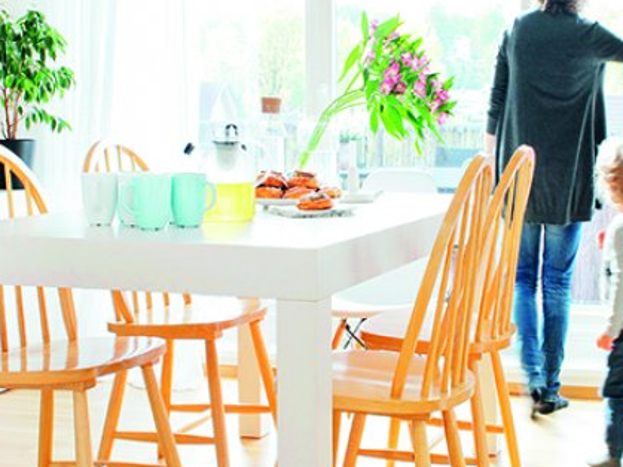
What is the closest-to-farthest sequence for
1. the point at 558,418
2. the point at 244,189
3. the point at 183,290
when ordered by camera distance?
the point at 183,290 → the point at 244,189 → the point at 558,418

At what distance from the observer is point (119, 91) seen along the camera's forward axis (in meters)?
4.37

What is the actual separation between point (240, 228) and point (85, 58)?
7.93ft

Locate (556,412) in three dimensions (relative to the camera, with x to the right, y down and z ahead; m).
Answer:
(0.81, 0.59, 3.78)

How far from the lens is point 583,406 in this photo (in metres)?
3.88

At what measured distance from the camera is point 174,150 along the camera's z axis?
4.33m

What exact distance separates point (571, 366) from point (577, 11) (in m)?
1.31

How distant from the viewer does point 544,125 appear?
3.59 metres

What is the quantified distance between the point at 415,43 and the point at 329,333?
1.55 metres

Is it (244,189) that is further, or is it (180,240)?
(244,189)

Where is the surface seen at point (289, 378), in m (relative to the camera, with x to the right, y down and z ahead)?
(-0.03, 0.23, 1.81)

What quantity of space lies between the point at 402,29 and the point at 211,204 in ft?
7.63

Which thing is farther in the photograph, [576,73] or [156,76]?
[156,76]

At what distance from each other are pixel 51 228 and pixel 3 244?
158 millimetres

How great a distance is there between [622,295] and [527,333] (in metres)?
0.72

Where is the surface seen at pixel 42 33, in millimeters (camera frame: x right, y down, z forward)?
(-952, -708, 4092)

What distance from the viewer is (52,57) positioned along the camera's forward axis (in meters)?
4.13

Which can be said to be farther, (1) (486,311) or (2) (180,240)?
(1) (486,311)

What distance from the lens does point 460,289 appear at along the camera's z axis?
2.17 metres

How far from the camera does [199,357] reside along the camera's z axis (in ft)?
14.1

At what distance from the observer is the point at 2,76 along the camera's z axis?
4.04m

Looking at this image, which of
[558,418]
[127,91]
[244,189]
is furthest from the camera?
[127,91]

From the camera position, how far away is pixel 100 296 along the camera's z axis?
14.5ft
